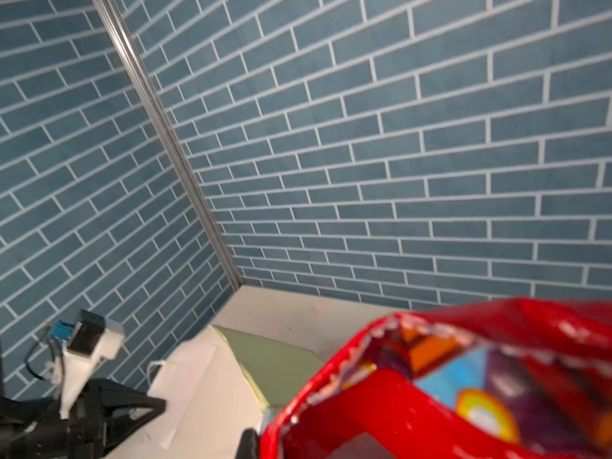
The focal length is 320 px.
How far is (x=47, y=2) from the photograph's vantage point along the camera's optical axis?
0.620 meters

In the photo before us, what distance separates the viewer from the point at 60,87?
638mm

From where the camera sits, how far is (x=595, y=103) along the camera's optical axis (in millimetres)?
488

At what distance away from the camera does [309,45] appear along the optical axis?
1.964 feet

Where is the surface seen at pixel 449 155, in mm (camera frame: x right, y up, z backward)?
(233, 112, -601)

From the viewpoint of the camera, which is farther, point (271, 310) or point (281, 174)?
point (271, 310)

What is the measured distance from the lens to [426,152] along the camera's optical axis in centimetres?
61.4

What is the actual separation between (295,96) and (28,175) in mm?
566

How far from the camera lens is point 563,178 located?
1.782ft

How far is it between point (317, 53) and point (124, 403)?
58.7cm

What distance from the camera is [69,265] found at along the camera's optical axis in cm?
64.9

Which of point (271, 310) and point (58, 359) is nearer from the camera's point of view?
point (58, 359)

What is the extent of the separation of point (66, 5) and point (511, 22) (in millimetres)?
812

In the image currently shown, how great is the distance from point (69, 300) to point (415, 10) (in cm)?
82.6

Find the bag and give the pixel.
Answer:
(484,432)

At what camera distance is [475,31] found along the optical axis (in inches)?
19.74

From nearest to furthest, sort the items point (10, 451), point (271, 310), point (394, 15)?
point (10, 451) → point (394, 15) → point (271, 310)

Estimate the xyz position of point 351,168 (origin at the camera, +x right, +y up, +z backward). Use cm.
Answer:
(8.6, 11.3, -69.4)
